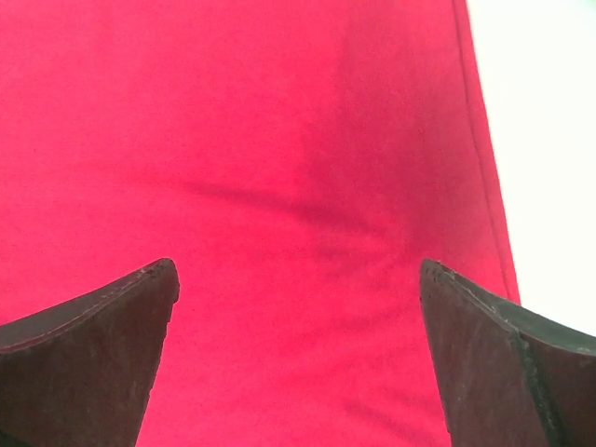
Judging by depth only, is the spot at pixel column 1, row 193 nearer to the viewer than the spot at pixel column 412, row 139? True or false? false
distance camera the spot at pixel column 439, row 205 20.2 cm
depth from camera for the spot at pixel column 591, row 317 18.4 cm
